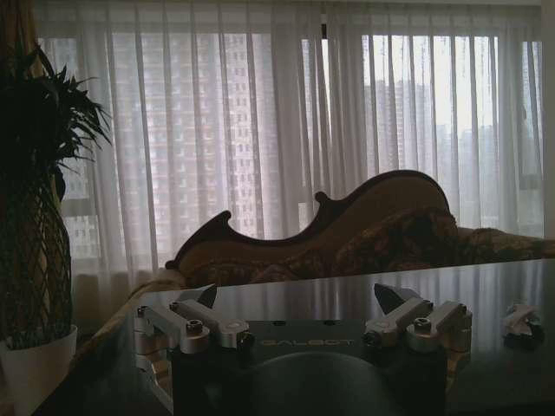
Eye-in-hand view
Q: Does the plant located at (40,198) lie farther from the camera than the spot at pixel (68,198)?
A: Nope.
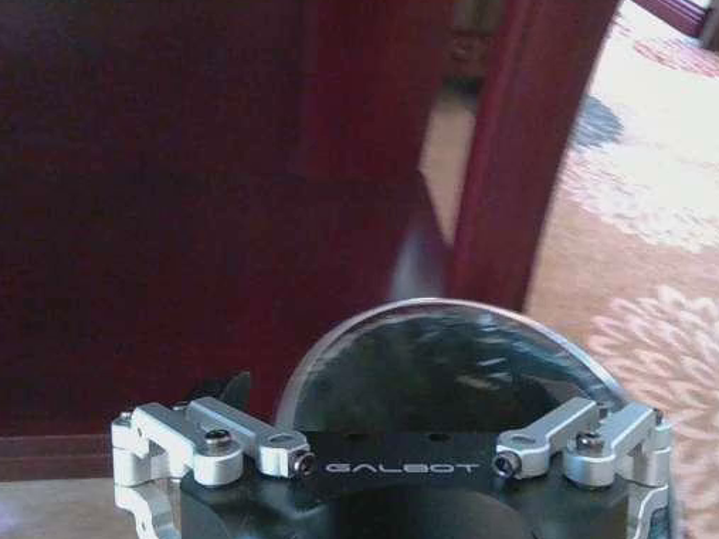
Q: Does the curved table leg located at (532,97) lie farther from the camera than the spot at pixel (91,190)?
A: Nope.
